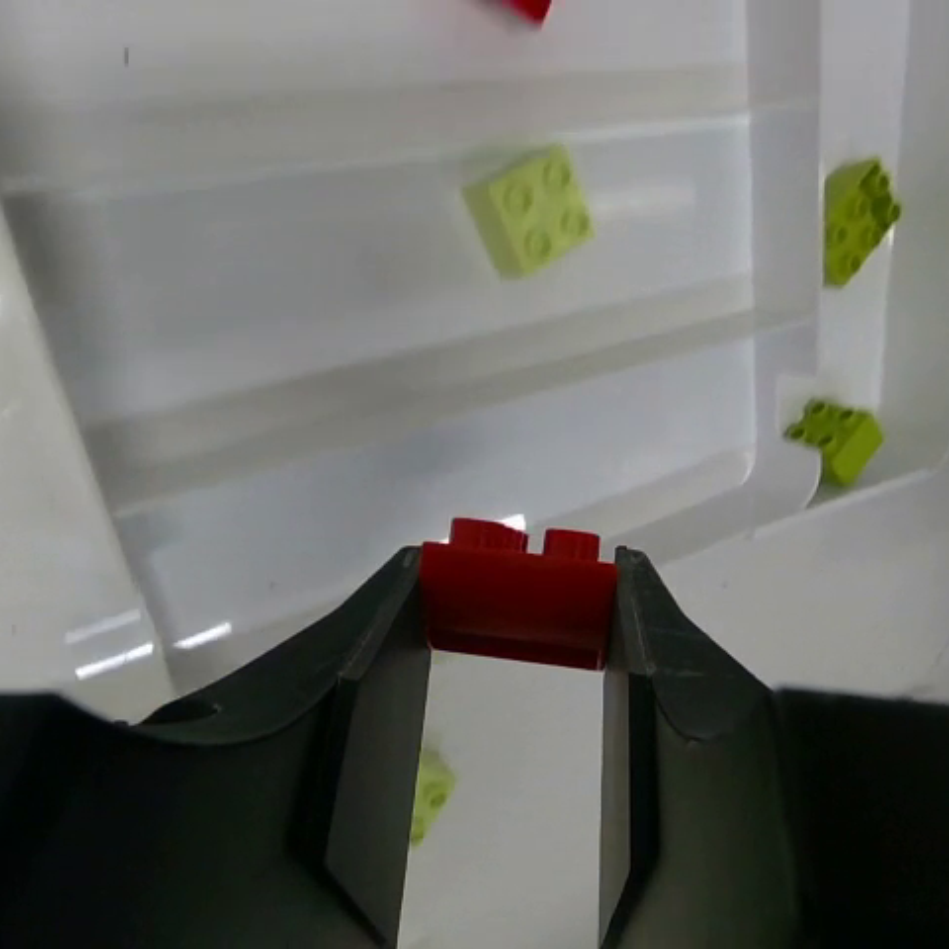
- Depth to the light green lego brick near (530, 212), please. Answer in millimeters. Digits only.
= 247
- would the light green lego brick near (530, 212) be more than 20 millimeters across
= Yes
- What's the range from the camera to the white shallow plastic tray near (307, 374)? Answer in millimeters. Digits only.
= 245
